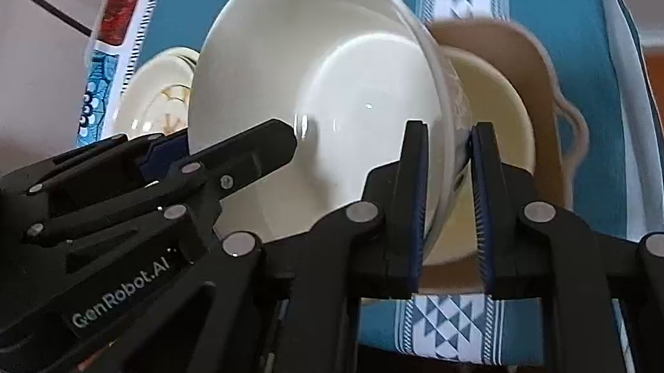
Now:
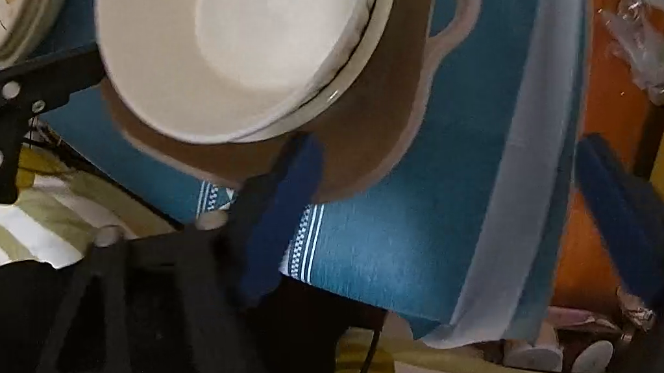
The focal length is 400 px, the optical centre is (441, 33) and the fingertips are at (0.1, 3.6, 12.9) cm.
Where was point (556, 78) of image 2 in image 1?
[649, 162]
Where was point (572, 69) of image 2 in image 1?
[658, 151]
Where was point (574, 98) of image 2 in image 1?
out of view
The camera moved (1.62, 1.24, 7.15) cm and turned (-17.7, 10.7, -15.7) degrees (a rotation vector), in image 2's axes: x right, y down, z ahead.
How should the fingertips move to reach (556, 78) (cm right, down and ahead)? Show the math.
In image 1: (649, 162)
Lens distortion: too large to triangulate
Estimated depth ≈ 16.7 cm
Right of the camera ≈ 5.0 cm
Down from the camera ≈ 1.9 cm
From the fingertips = (right, down, depth) - fingertips = (5.0, 1.9, 16.7) - (0.1, 3.6, 12.9) = (4.9, -1.7, 3.8) cm
Between the fingers? no
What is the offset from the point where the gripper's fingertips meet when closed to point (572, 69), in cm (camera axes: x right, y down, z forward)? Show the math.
In image 1: (658, 151)
Lens distortion: too large to triangulate
Estimated depth ≈ 15.3 cm
Right of the camera ≈ 5.2 cm
Down from the camera ≈ 1.4 cm
From the fingertips = (right, down, depth) - fingertips = (5.2, 1.4, 15.3) - (0.1, 3.6, 12.9) = (5.1, -2.2, 2.4) cm
Between the fingers? no
